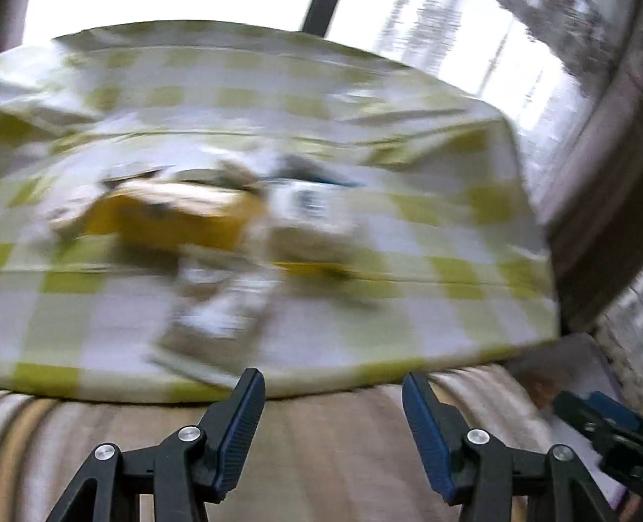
[request] Determine the distance from the spot at pixel (208, 177) to the spot at pixel (515, 395).
A: 20.3 cm
B: 46.9 cm
C: 13.4 cm
D: 30.9 cm
[reply] D: 30.9 cm
[request] What's the distance between the spot at pixel (322, 171) and the spot at pixel (127, 435)?
A: 24.6 cm
B: 3.7 cm
C: 13.0 cm
D: 6.9 cm
[reply] A: 24.6 cm
[request] How much distance separates the camera from the spot at pixel (322, 171)?
A: 14.7 cm
B: 26.9 cm
[reply] B: 26.9 cm
